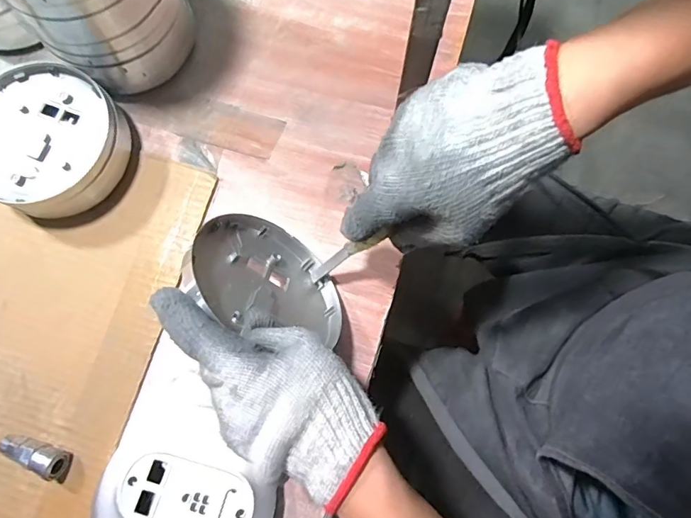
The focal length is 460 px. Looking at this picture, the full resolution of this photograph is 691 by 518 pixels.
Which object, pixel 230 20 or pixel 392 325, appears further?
pixel 392 325

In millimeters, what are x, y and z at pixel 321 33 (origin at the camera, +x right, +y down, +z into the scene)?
(-25, -234, 473)

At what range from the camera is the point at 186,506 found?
0.35m

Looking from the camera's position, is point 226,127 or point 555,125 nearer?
point 555,125

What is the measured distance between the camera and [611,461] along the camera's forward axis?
11.00 inches

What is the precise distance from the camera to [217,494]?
13.92 inches

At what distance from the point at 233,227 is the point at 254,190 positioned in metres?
0.07

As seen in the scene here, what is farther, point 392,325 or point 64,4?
point 392,325

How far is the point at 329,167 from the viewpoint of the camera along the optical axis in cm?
44.2

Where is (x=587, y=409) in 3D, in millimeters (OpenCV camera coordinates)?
(163, 102, 314)

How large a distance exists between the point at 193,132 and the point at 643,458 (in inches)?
17.44

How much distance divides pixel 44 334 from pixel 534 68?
0.44 m

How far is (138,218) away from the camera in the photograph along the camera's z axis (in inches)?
16.74

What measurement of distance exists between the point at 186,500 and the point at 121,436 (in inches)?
3.26

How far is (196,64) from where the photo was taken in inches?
18.33

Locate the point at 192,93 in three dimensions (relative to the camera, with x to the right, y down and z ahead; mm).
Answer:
(-156, -169, 460)

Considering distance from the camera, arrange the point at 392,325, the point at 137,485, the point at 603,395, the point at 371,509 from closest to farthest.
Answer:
the point at 371,509
the point at 603,395
the point at 137,485
the point at 392,325

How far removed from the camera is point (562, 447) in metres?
0.30

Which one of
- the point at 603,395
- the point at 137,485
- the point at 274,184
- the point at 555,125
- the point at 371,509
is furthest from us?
the point at 274,184

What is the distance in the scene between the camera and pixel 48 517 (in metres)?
0.37

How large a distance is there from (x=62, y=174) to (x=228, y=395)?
0.897 ft

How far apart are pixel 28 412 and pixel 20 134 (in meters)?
0.25

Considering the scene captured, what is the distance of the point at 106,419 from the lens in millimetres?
387
